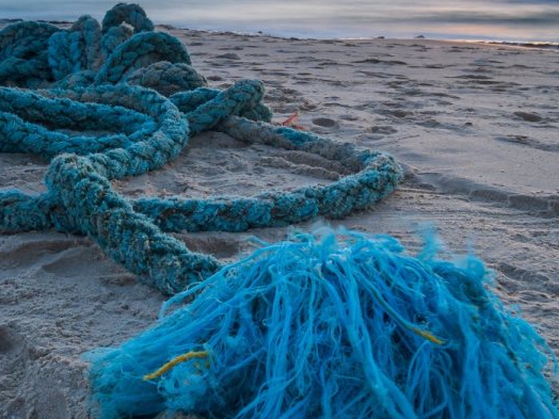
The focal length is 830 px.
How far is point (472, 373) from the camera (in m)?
0.85
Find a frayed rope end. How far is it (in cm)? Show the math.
Position in the image: (346, 371)
Edge pixels: (89, 356), (554, 398)
Apparent size = sqrt((554 - 89)^2 + (398 - 356)^2) = 467 px
Real size: about 48.9 cm
Distance from the camera = focal length * real size / apparent size = 830 * 48.9 / 467 = 86.9 cm
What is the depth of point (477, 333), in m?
0.90
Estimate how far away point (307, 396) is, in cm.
83.6
